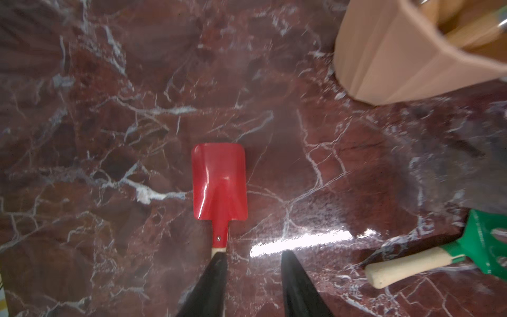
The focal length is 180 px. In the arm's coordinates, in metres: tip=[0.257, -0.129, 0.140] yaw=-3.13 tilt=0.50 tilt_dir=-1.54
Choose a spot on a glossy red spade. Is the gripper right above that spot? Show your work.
Glossy red spade: at (219, 181)
Spot straight below the gripper: (255, 203)
Error right in the image ≈ -0.043 m
Error up in the image ≈ 0.027 m
Image right, in the arm's axes = (cos(yaw), sin(yaw)) = (cos(-3.13), sin(-3.13)) = (-1.000, -0.012)
Image up, in the arm's axes = (-sin(yaw), cos(yaw)) = (0.012, -1.000)
Move = error right * image right + error up * image up = -0.043 * (-1.000, -0.012) + 0.027 * (0.012, -1.000) = (0.043, -0.026) m
Target = tip + move = (0.257, -0.129) + (0.043, -0.026) = (0.300, -0.155) m
Distance to move = sqrt(0.043^2 + (-0.026)^2) = 0.050 m
Lined up (within 0.02 m)? 0.050 >= 0.02, so no
